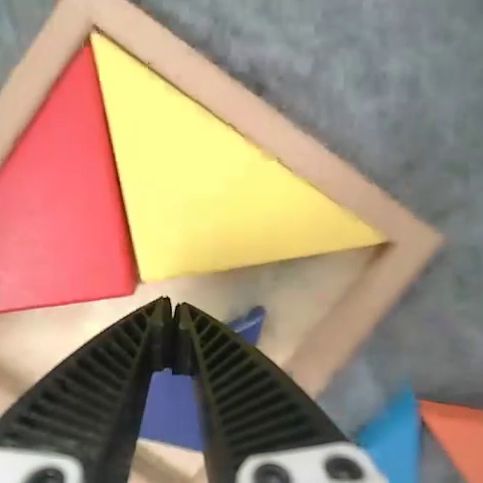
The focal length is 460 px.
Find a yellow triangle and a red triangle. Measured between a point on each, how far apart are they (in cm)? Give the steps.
Yellow triangle: at (212, 205), depth ≈ 12.8 cm
Red triangle: at (42, 240), depth ≈ 13.0 cm
Difference in the image plane ≈ 4.9 cm
Depth difference = 13.0 - 12.8 = 0.2 cm
Straight-line distance = √(difference in the image plane² + depth difference²) = √(4.9² + 0.2²) = 4.9 cm
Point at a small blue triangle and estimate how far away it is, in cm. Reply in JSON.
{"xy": [389, 438], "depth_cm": 14.3}
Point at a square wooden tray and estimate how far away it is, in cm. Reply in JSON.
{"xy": [324, 301], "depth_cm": 14.1}
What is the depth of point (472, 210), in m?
0.138
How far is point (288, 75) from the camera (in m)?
0.131
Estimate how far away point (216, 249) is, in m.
0.129
